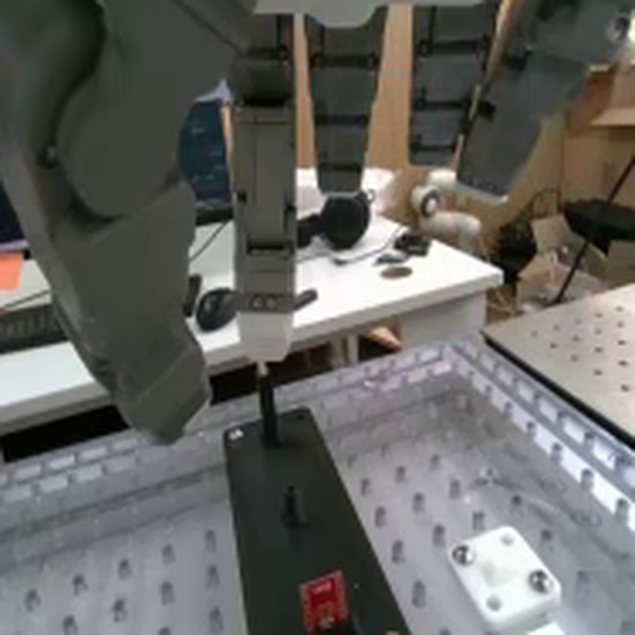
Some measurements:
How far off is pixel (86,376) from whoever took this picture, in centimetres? ~65 centimetres
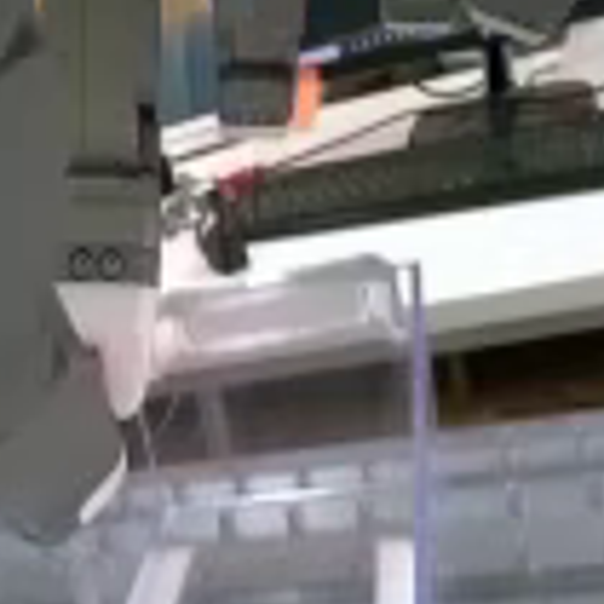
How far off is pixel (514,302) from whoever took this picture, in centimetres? ~56 centimetres
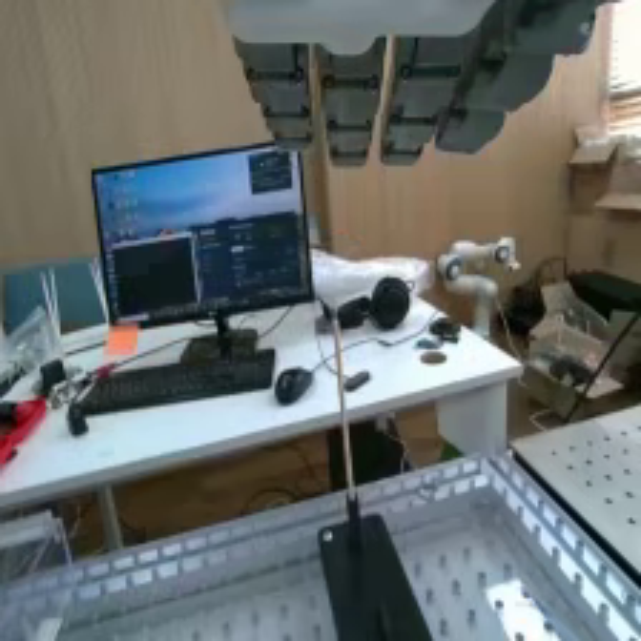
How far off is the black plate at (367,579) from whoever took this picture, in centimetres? ~34 centimetres
